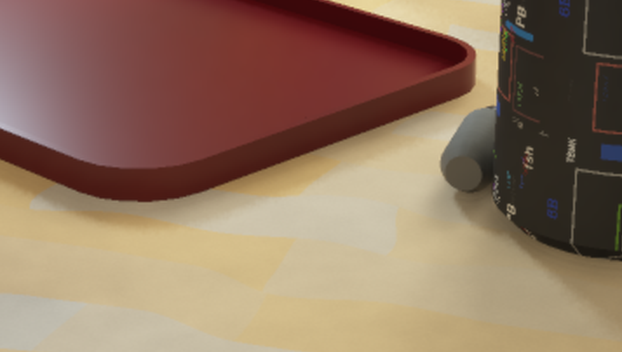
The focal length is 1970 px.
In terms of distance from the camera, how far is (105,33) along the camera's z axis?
77.7 centimetres

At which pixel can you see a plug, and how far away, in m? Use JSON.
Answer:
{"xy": [471, 152], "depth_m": 0.628}

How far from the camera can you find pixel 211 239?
1.974 ft

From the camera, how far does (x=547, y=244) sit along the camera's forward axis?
0.598 metres

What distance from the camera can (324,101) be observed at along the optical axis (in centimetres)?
70.8

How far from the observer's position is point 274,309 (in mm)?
557

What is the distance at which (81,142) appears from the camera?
0.668 metres

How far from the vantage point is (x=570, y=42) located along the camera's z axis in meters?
0.565

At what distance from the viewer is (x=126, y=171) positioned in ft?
2.049

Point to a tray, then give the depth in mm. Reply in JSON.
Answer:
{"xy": [145, 65], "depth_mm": 742}
